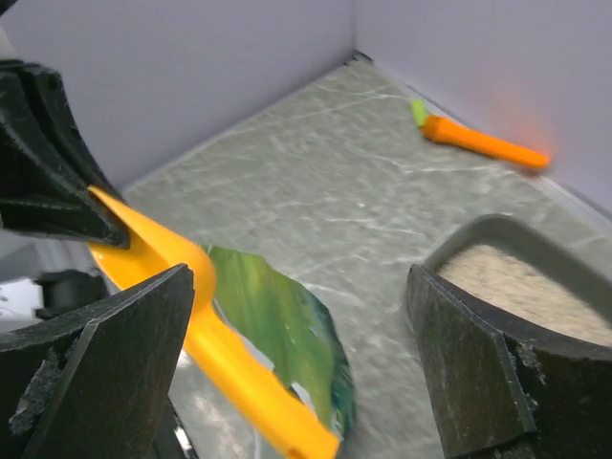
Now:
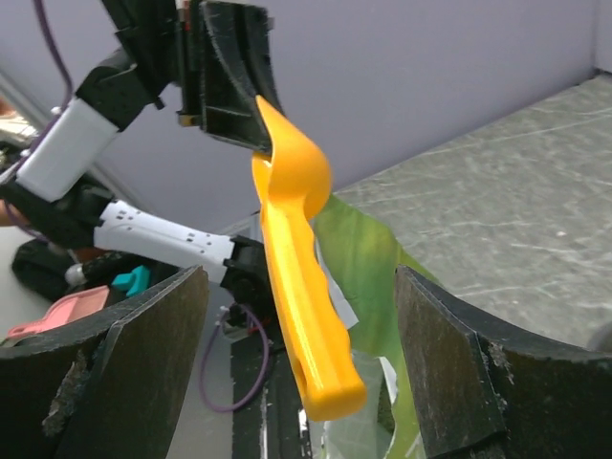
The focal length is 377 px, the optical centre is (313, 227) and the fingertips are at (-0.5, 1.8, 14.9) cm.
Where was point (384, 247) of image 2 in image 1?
[263, 278]
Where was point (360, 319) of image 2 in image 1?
[274, 363]
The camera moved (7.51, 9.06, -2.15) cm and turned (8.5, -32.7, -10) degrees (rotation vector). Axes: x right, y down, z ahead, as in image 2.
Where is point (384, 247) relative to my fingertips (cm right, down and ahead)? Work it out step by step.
Same point in image 1: (263, 278)
Lens distortion: small
Without the rotation = (263, 278) rotated by (-8.5, 32.7, 10) degrees = (476, 355)
Shift in y = 355 − 247 = 108 px
Pixels from centre = 355 − 227 = 128 px
Depth = (focal length × move down − pixels from centre × move ahead) / shift = (377 × 9.06 − 128 × (-2.15)) / 108 = (3415.62 − (-275.2)) / 108 = 3690.82 / 108 = 34.2 cm
Right of the camera = (x − centre x) × depth / focal length = (384 − 313) × 34.2 / 377 = 6.4 cm
Down from the camera = (y − centre y) × depth / focal length = (247 − 227) × 34.2 / 377 = 1.8 cm
From the fingertips = (right, down, depth) − fingertips = (6.4, 1.8, 34.2) − (-0.5, 1.8, 14.9) = (6.9, 0.0, 19.3) cm
Between the fingers? no
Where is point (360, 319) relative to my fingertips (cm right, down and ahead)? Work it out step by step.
Same point in image 1: (274, 363)
Lens distortion: small
Without the rotation = (274, 363) rotated by (-8.5, 32.7, 10) degrees = (473, 459)
Shift in y = 459 − 319 = 140 px
Pixels from centre = 459 − 227 = 232 px
Depth = (focal length × move down − pixels from centre × move ahead) / shift = (377 × 9.06 − 232 × (-2.15)) / 140 = (3415.62 − (-498.8)) / 140 = 3914.42 / 140 = 28.0 cm
Right of the camera = (x − centre x) × depth / focal length = (360 − 313) × 28.0 / 377 = 3.5 cm
Down from the camera = (y − centre y) × depth / focal length = (319 − 227) × 28.0 / 377 = 6.8 cm
From the fingertips = (right, down, depth) − fingertips = (3.5, 6.8, 28.0) − (-0.5, 1.8, 14.9) = (4.0, 5.0, 13.1) cm
Between the fingers? no
